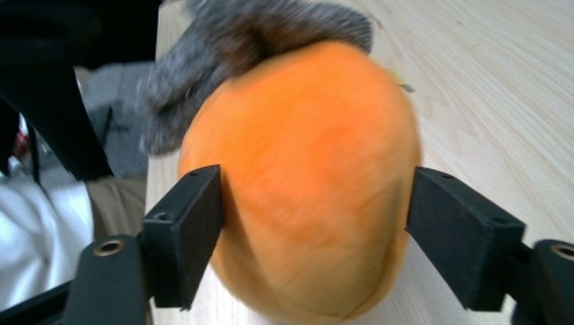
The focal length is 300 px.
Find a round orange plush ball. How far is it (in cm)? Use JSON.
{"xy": [303, 126], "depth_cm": 11.6}
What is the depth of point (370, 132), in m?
0.100
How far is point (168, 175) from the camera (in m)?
0.232
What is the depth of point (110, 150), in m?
1.189
